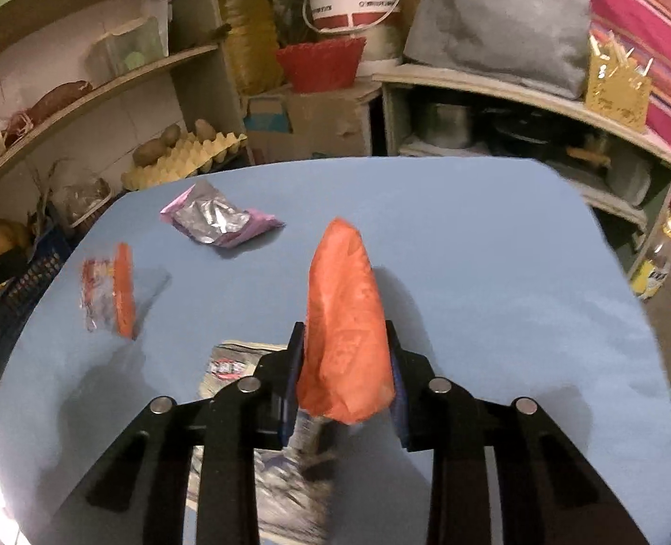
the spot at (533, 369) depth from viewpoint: 0.147m.
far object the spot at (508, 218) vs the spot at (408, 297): The spot at (508, 218).
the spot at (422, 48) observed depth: 0.598m.
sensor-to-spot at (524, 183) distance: 0.280m.
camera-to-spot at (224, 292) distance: 0.231m.
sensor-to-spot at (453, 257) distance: 0.222m.
